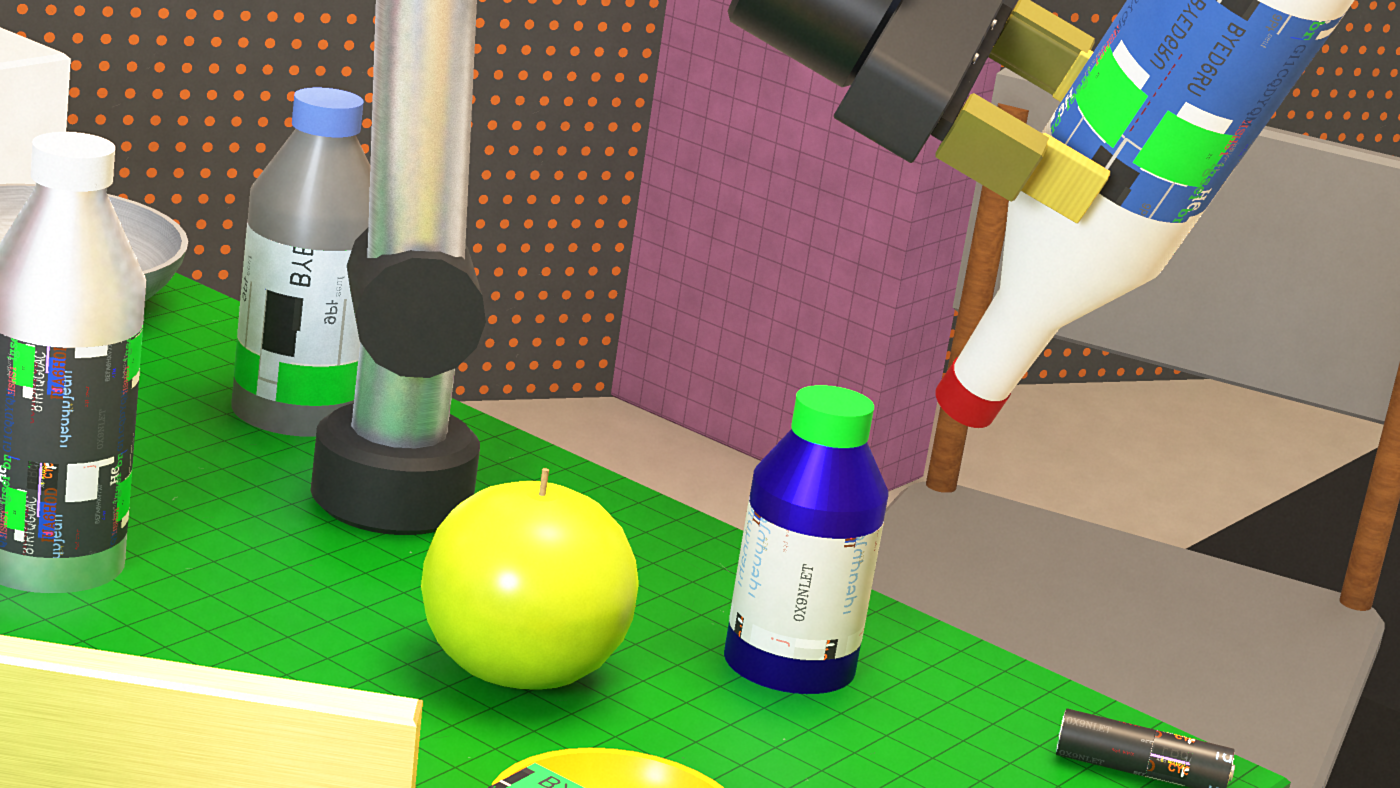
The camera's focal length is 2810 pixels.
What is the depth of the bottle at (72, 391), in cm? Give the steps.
Real size ≈ 17.7 cm
Endpoints: (72, 591), (73, 132)
Size in the image = sqrt((73 - 72)^2 + (591 - 132)^2) = 459 px
Depth = focal length * real size / size in the image = 2810 * 17.7 / 459 = 108.4 cm
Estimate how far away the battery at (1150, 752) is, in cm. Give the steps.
Real size ≈ 6.6 cm
Endpoints: (1060, 731), (1233, 773)
Size in the image = sqrt((1233 - 1060)^2 + (773 - 731)^2) = 178 px
Depth = focal length * real size / size in the image = 2810 * 6.6 / 178 = 104.2 cm
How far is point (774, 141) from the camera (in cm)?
360.2
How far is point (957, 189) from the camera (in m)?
3.563
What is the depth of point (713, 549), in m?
1.200
